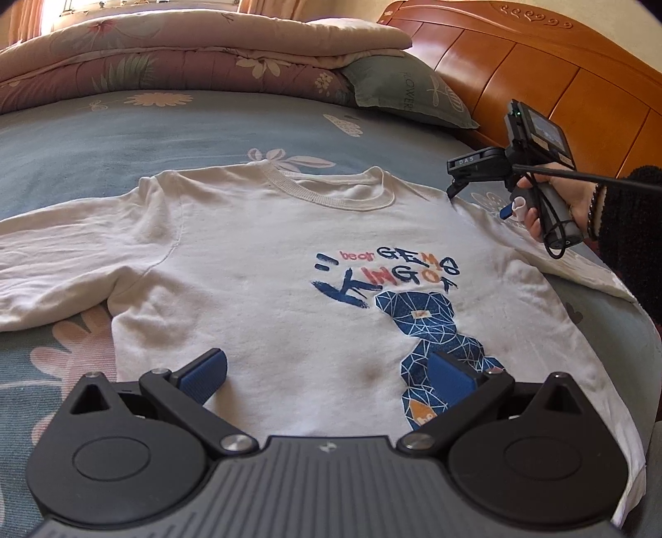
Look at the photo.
Question: Between the spot at (404, 351) and the white shirt at (290, 282), what's the distance?
Answer: 0.091 m

Question: Between the spot at (313, 421) and the spot at (139, 224), what's the distance?
Answer: 0.198 m

Question: Between the spot at (536, 413) and the spot at (221, 210), what's the distance?
Answer: 0.262 m

